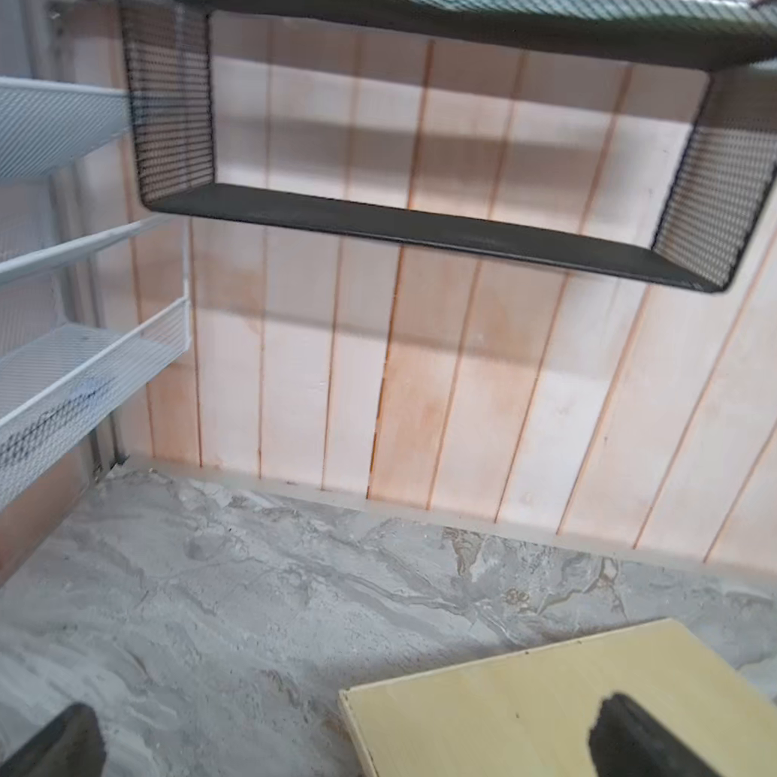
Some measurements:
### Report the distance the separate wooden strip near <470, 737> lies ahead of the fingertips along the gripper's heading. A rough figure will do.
approximately 118 millimetres

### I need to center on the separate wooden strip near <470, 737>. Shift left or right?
right

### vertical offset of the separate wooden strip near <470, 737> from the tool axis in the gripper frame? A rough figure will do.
182 millimetres down

